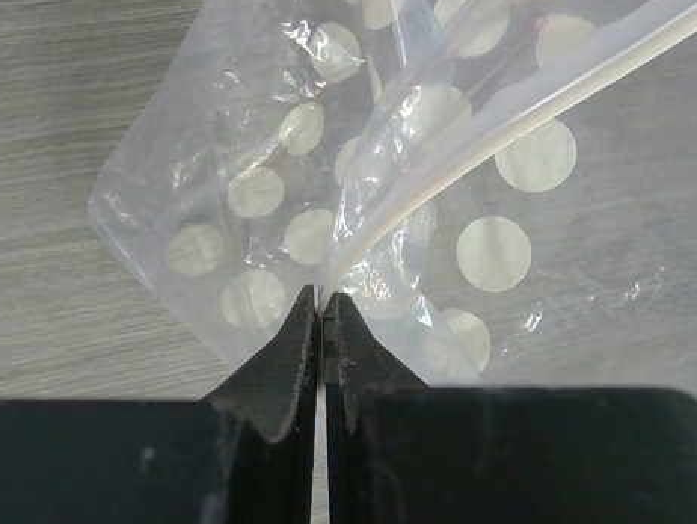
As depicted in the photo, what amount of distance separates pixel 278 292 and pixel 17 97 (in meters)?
0.154

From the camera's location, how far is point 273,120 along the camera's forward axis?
0.291m

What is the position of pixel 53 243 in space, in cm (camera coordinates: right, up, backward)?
(-14.5, 0.9, -28.7)

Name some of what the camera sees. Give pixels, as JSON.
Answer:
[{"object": "zipper", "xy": [580, 89]}]

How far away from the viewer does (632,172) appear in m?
0.356

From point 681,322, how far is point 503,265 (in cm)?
14.7

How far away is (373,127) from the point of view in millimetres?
291

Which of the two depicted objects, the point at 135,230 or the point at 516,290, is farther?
the point at 516,290

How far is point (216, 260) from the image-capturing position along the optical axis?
30.4cm

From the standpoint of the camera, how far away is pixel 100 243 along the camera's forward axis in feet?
0.959

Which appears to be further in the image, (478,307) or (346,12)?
(478,307)

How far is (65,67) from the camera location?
0.871ft

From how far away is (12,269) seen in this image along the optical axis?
0.937 ft

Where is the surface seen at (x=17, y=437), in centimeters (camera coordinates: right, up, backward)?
(-1.8, -1.0, -3.3)

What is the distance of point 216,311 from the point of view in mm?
313

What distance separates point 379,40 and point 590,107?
13.6 centimetres

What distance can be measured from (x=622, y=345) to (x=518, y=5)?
0.226 metres

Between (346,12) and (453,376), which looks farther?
(453,376)
